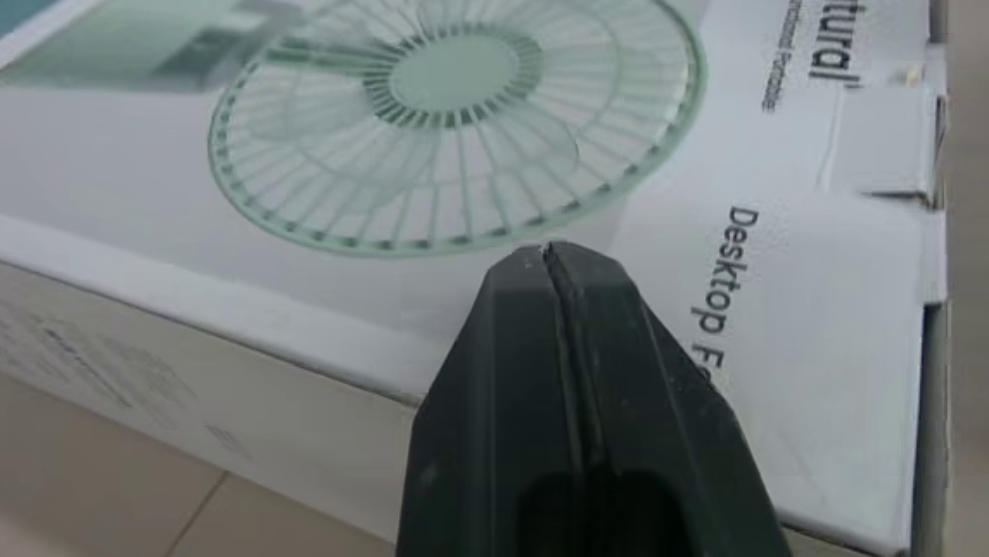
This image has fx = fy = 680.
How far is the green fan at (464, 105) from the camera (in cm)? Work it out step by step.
Actual size ≈ 10.7 cm
Endpoints: (212, 156), (700, 59)
Size in pixels = √((700 − 212)² + (156 − 59)²) = 498 px
Distance = focal length × actual size ÷ size in pixels = 680 × 10.7 ÷ 498 = 14.6 cm
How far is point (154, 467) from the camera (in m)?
0.193
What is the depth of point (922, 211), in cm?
10.9
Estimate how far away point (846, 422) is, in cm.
8.7
